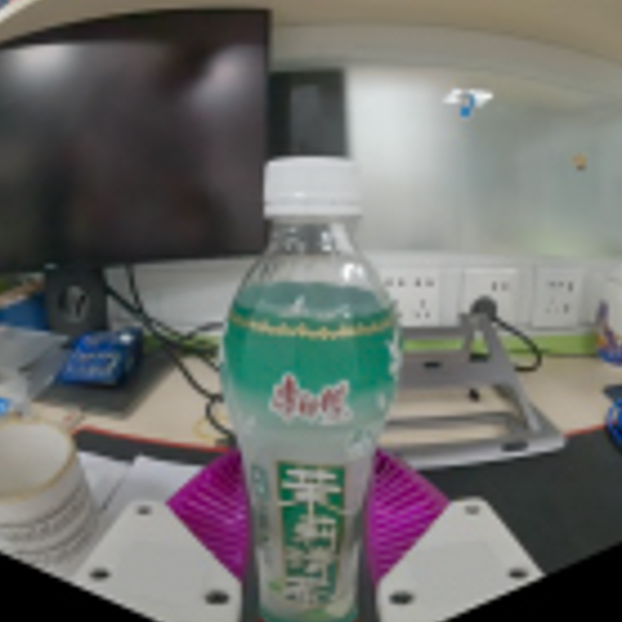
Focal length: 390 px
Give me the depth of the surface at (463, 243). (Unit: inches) 20.1 in
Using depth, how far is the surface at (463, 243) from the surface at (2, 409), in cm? 61.6 cm
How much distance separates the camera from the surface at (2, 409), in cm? 31.7 cm
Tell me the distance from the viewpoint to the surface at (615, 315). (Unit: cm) 39.9 cm
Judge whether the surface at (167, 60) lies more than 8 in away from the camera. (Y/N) Y
